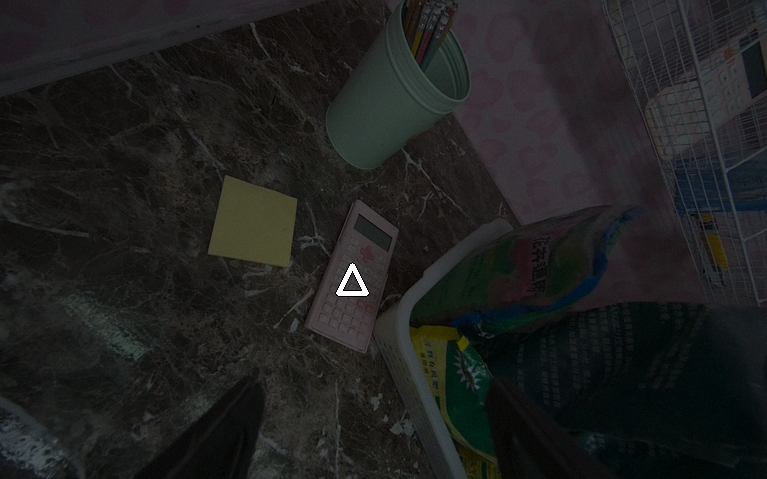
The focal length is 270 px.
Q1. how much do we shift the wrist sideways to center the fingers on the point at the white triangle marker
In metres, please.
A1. left by 0.026

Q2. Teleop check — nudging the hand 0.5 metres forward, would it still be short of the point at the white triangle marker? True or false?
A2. False

